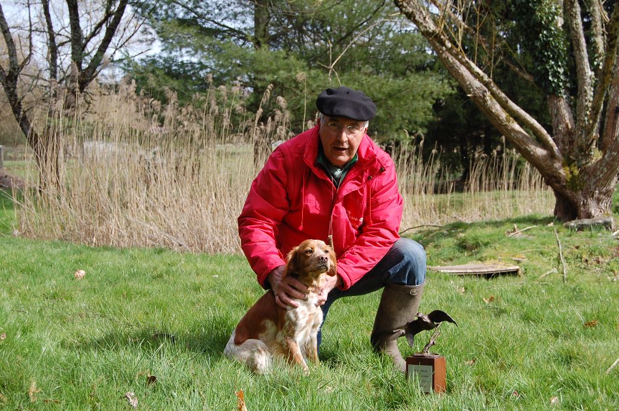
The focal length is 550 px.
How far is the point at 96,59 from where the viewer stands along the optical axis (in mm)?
13742

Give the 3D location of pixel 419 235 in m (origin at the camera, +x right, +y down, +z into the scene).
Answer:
(1.73, 0.47, 8.71)

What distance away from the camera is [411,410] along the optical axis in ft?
8.09

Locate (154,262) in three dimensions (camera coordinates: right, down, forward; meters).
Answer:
(-1.73, 0.63, 6.18)

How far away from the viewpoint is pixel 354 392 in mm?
2713

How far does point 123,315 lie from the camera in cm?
405

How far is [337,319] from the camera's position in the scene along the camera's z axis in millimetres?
4086

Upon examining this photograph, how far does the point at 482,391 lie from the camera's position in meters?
2.73

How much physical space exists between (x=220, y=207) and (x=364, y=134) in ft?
15.1

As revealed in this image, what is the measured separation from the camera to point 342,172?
3229 millimetres

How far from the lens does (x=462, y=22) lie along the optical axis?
22.8 feet

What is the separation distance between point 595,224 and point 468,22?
30.2 feet

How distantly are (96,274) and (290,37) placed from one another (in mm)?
12347

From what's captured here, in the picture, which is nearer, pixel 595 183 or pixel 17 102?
pixel 595 183

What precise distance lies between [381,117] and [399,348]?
12010 mm

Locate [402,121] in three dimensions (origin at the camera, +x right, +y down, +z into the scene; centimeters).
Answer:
(260, -234, 1545)

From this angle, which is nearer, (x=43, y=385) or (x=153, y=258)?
(x=43, y=385)

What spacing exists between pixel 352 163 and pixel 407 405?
1357 millimetres

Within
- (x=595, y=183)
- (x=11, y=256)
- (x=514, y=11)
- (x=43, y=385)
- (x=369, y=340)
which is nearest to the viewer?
(x=43, y=385)

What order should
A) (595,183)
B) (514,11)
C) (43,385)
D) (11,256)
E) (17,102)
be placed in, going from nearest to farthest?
(43,385) < (11,256) < (595,183) < (514,11) < (17,102)

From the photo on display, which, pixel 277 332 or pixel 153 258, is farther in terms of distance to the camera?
pixel 153 258

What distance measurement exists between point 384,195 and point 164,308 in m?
2.02

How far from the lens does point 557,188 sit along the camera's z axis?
8188mm
